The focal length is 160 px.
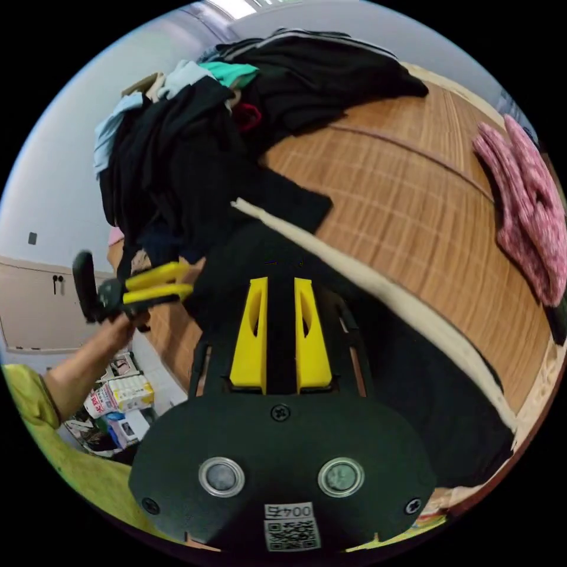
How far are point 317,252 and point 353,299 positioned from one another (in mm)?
82

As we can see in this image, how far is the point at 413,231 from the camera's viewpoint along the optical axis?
20.0 centimetres

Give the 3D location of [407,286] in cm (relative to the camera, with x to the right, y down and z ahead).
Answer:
(18.5, -0.3, 20.3)

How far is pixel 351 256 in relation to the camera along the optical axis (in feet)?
0.775

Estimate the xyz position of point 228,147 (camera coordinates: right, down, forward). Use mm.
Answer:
(-95, -249, 219)

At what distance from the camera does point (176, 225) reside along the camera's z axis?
0.999ft

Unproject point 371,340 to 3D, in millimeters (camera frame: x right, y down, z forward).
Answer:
(124, 73, 204)

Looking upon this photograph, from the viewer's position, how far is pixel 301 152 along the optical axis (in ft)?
0.902

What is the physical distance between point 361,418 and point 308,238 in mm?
226

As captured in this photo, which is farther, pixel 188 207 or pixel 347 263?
pixel 188 207

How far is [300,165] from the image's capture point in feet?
0.900

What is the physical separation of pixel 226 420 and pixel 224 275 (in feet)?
0.909

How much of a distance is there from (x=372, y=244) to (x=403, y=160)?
0.626 feet

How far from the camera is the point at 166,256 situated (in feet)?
1.211

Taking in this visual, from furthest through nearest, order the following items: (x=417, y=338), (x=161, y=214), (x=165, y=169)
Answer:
(x=161, y=214) > (x=165, y=169) > (x=417, y=338)

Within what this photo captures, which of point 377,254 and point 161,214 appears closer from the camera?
point 377,254

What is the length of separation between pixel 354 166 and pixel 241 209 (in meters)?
0.223

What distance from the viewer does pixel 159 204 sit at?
269mm

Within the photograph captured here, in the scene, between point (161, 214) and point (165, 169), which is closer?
point (165, 169)

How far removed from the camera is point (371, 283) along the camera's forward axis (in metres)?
0.199

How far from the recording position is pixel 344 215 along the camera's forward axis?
24.2cm

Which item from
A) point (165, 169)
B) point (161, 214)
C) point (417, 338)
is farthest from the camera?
point (161, 214)

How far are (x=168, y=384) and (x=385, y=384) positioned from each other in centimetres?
219.8
